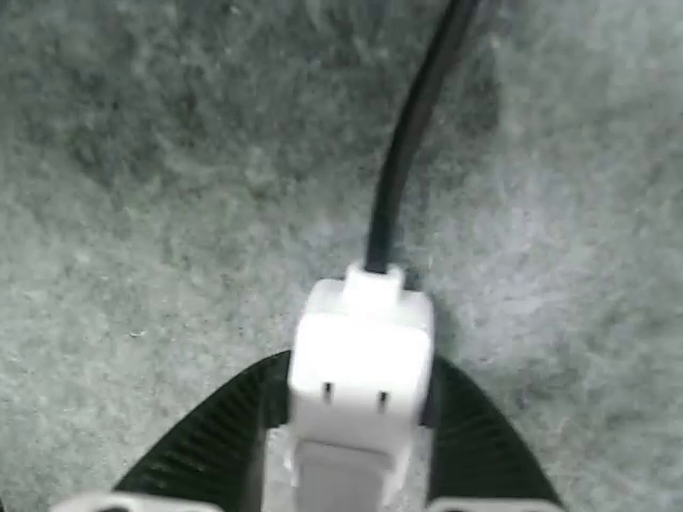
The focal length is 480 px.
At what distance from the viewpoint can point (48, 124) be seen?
0.345 feet

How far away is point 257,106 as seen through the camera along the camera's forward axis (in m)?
0.09

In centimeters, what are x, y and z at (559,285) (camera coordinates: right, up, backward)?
(4.5, -0.6, -10.4)

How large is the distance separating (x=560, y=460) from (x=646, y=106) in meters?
0.10

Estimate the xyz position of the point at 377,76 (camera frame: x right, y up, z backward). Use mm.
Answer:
(5, 33, -87)

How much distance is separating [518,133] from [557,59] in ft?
0.04

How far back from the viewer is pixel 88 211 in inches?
4.59

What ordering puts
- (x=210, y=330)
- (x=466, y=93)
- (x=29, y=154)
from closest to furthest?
(x=466, y=93) < (x=29, y=154) < (x=210, y=330)

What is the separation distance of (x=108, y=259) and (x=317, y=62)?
76mm

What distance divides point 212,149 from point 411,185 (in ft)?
0.14

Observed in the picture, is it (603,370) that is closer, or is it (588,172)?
(588,172)

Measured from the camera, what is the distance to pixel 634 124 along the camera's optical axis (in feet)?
0.28

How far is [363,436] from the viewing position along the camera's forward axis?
4.17 inches

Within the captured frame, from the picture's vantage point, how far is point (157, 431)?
0.16 meters

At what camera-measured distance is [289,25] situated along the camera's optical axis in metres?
0.09

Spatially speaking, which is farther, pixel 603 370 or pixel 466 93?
pixel 603 370

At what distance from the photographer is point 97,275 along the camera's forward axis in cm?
12.8

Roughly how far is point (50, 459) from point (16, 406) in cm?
3.0

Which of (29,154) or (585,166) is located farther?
(29,154)

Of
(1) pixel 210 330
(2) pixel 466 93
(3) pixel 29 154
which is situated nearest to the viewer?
(2) pixel 466 93

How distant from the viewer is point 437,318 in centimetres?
11.5

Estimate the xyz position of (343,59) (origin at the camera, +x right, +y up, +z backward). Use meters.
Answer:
(-0.002, 0.035, -0.087)

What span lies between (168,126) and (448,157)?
2.28 inches
